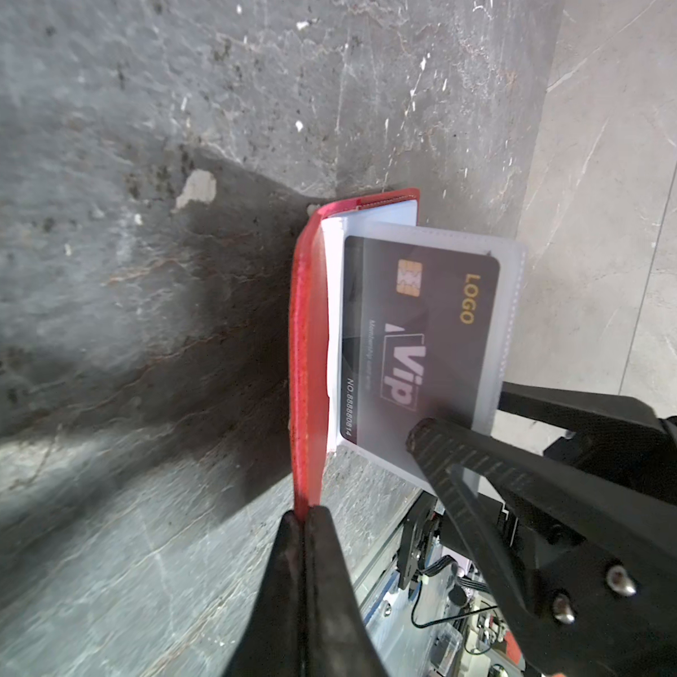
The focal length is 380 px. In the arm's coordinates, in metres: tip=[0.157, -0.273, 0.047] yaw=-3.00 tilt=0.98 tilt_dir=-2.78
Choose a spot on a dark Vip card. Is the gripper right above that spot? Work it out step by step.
Dark Vip card: pixel (418, 292)
Spot straight below the gripper: (201, 481)
Error right in the picture ≈ 0.060 m
Error up in the picture ≈ 0.048 m
Picture right, in the arm's axes = (cos(yaw), sin(yaw)) = (cos(-3.00), sin(-3.00)) = (-0.990, -0.141)
Picture up, in the arm's axes = (-sin(yaw), cos(yaw)) = (0.141, -0.990)
Move = error right × picture right + error up × picture up = 0.060 × (-0.990, -0.141) + 0.048 × (0.141, -0.990) = (-0.053, -0.056) m
Goal = tip + move = (0.157, -0.273) + (-0.053, -0.056) = (0.104, -0.329) m
Distance to move = √((-0.053)² + (-0.056)²) = 0.077 m
Lined up (within 0.02 m)? 0.077 ≥ 0.02, so no
